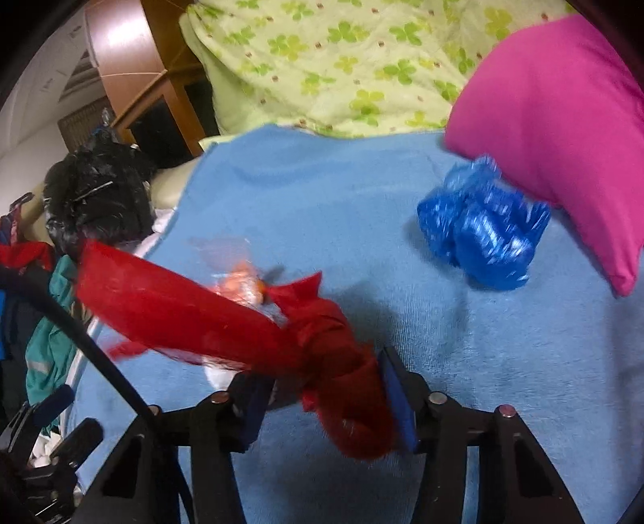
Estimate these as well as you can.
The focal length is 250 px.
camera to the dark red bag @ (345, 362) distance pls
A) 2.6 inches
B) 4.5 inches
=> B
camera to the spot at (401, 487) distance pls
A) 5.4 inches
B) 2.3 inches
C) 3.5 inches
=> C
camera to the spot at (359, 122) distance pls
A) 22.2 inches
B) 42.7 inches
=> A
